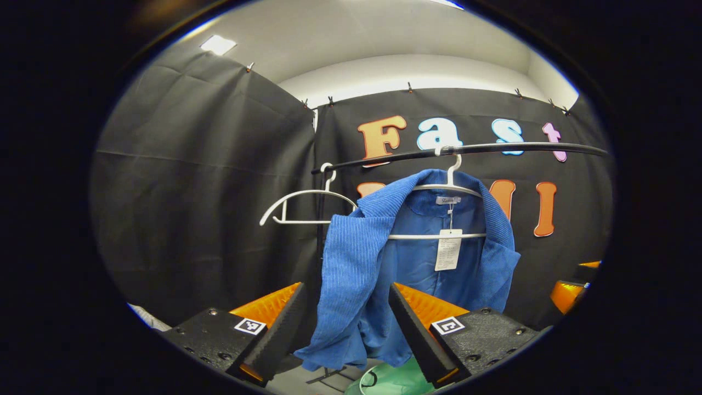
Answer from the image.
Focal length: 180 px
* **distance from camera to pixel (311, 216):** 96 cm
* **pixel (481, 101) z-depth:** 61 cm
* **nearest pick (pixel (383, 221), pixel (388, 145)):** Pixel (383, 221)
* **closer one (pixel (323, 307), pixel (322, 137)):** Pixel (323, 307)
